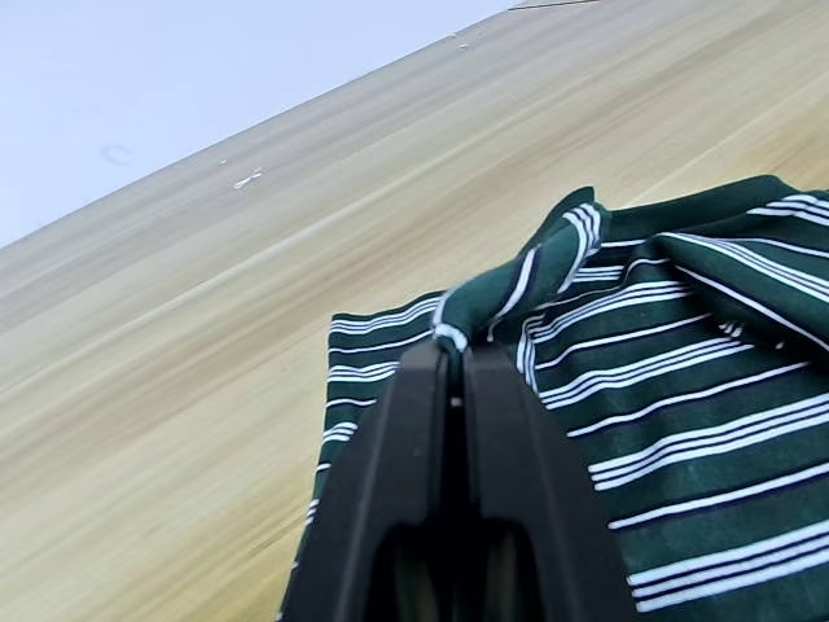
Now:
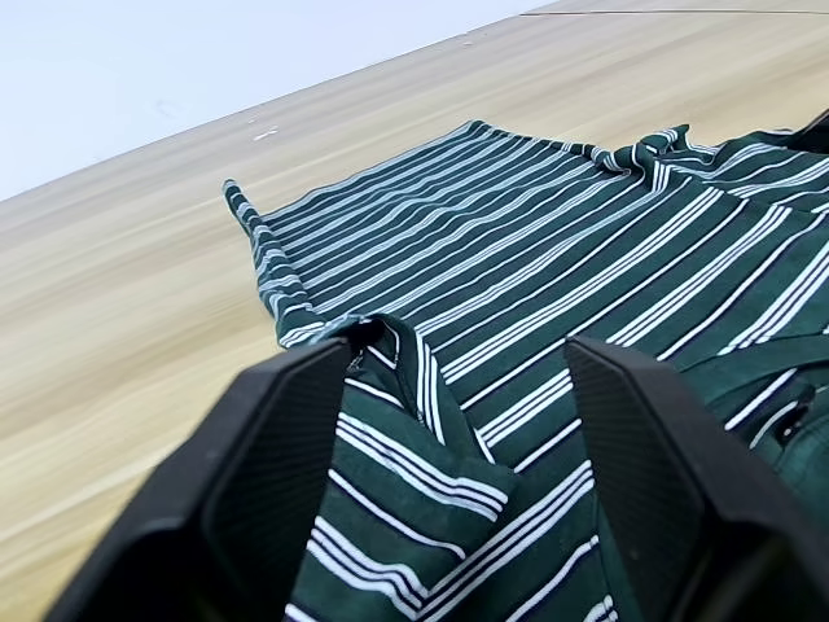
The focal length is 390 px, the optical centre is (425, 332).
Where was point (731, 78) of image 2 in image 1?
out of view
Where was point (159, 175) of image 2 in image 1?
[115, 249]
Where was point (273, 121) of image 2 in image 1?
[254, 160]
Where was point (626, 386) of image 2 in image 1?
on the gripper
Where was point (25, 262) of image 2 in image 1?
out of view
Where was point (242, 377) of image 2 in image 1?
on the gripper
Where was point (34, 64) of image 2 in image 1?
out of view
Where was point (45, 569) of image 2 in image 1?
out of view
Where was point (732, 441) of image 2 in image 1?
on the gripper
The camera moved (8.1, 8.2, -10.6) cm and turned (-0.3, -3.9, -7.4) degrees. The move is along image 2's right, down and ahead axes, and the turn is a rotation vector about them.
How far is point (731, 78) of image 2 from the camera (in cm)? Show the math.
In image 1: out of view, so can't triangulate
Estimated depth ≈ 36.2 cm
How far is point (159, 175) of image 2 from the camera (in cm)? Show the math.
In image 1: (115, 249)
Lens distortion: small
Corrected for the turn = (115, 249) rotated by (0.3, 3.9, 7.4) degrees = (168, 215)
Disparity in y = 215 − 175 = 40 px
Pixels from centre = 215 − 332 = -117 px
Depth = (focal length × move down − pixels from centre × move ahead) / disparity = (390 × 8.2 − (-117) × (-10.6)) / 40 = (3198 − 1240.2) / 40 = 1957.8 / 40 = 48.9 cm
